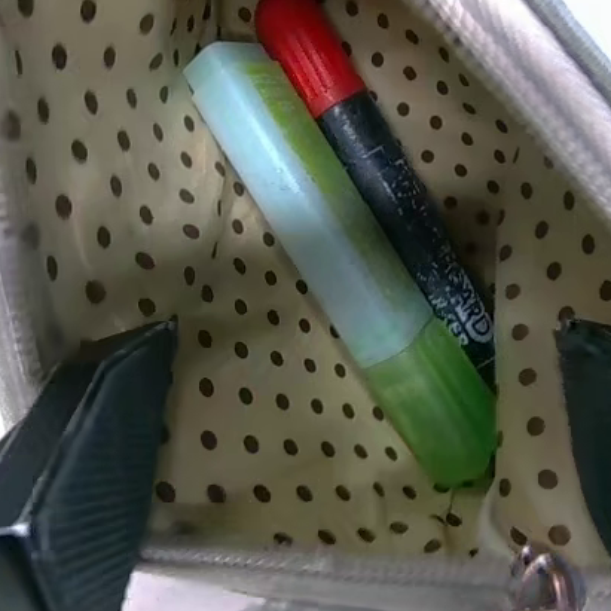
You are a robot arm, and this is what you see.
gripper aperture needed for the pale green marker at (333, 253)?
2.6 centimetres
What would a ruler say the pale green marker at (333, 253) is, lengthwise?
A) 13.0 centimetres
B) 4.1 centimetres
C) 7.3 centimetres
A)
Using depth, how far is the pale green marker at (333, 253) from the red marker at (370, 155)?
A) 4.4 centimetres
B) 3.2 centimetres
B)
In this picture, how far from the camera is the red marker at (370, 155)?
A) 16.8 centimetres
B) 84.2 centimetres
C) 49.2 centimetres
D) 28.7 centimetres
A)
